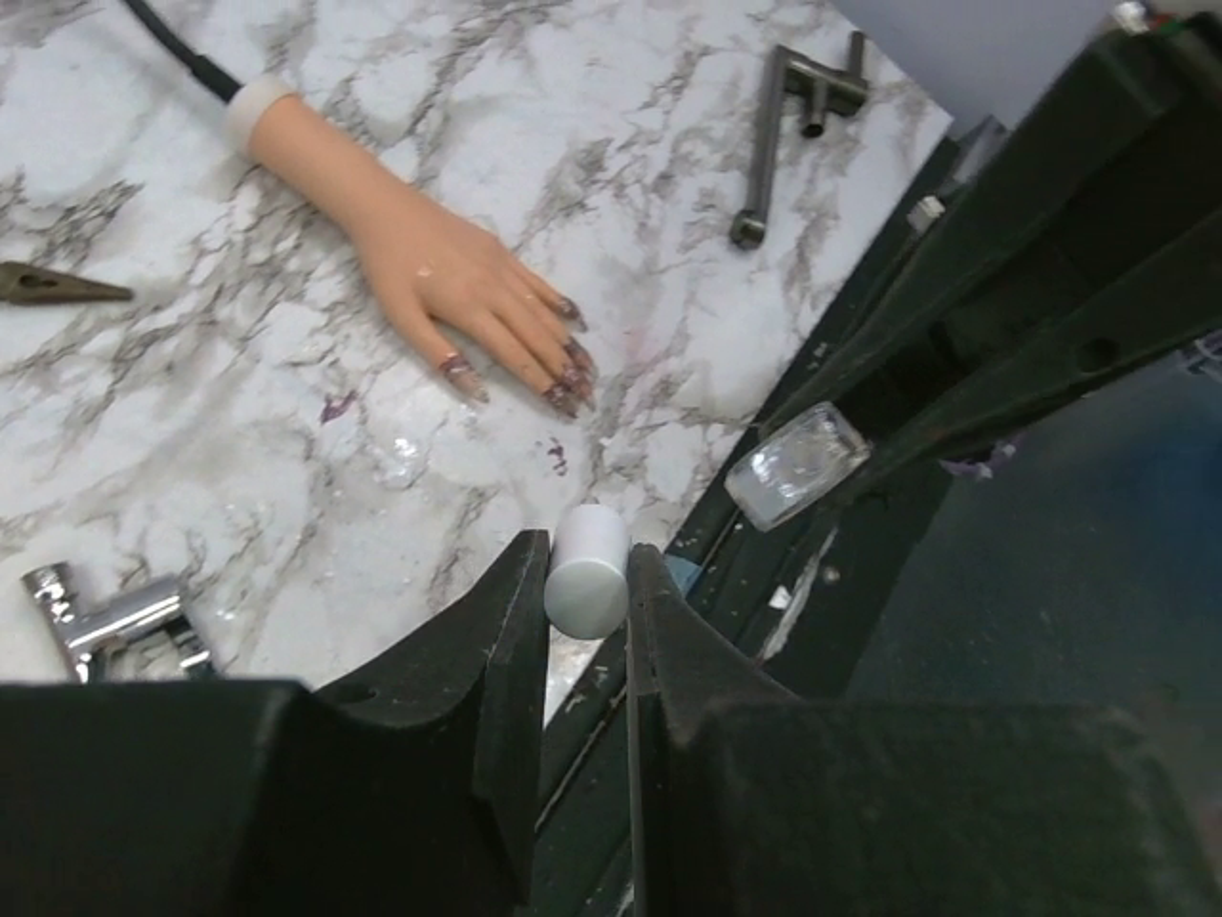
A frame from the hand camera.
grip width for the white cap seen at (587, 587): 12 millimetres.
